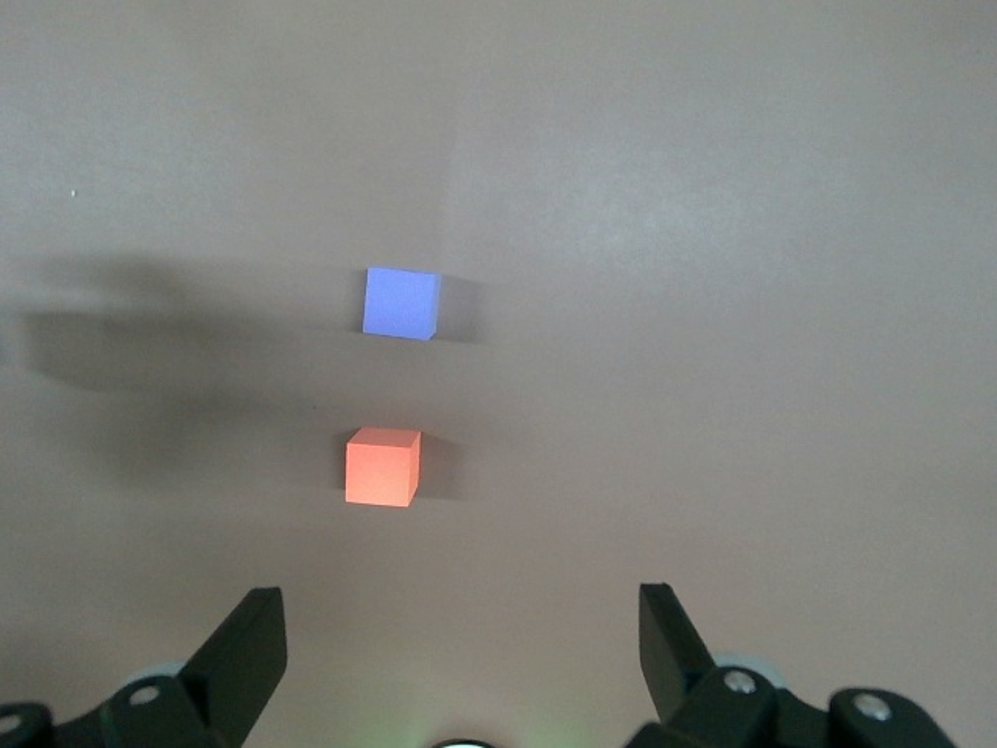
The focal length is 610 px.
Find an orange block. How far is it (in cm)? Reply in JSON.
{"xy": [382, 455], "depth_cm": 57.1}
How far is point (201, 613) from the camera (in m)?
0.677
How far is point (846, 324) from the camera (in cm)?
58.7
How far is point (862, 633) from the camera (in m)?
0.656
